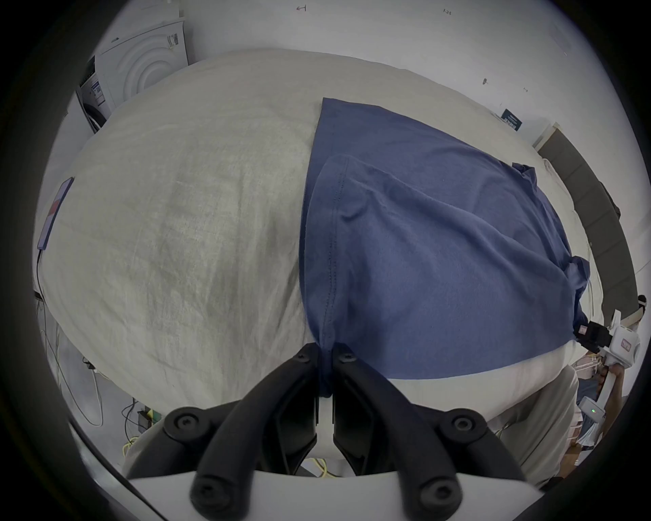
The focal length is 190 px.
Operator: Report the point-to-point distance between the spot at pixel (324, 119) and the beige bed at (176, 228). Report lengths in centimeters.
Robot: 20.5 cm
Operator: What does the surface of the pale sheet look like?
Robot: Plain with light wrinkles
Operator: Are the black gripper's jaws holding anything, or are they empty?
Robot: The jaws are holding an edge of the blue cloth.
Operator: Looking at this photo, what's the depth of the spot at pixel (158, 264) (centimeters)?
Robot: 11.3 cm
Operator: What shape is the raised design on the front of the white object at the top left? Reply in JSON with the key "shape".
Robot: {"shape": "round"}
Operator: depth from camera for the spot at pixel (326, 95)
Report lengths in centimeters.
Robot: 23.3 cm
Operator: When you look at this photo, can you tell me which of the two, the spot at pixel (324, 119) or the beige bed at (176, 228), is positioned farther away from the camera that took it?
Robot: The spot at pixel (324, 119)
